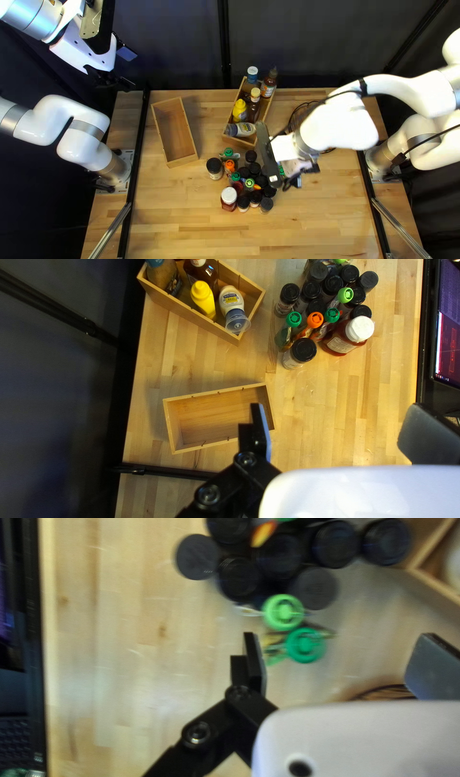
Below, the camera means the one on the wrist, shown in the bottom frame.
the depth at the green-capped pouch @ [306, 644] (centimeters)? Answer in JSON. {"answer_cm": 24.0}
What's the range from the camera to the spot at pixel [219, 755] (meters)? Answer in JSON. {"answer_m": 0.103}
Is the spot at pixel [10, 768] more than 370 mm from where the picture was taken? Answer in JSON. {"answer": true}
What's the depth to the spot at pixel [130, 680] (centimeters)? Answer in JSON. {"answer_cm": 41.0}
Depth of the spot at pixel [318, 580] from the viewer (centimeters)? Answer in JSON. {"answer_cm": 26.5}
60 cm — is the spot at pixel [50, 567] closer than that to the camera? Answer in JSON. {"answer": true}
